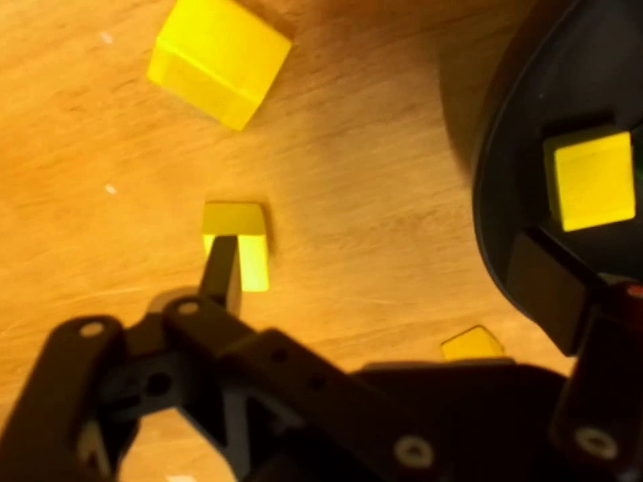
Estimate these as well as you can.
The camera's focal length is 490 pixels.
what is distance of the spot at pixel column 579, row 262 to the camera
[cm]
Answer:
Approximately 13.2 centimeters.
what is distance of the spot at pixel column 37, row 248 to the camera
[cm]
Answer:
Approximately 27.2 centimeters.
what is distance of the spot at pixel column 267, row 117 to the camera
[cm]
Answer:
Approximately 22.1 centimeters.
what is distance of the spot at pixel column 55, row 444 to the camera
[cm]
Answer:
Approximately 7.3 centimeters.
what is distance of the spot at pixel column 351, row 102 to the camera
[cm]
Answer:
Approximately 21.4 centimeters.
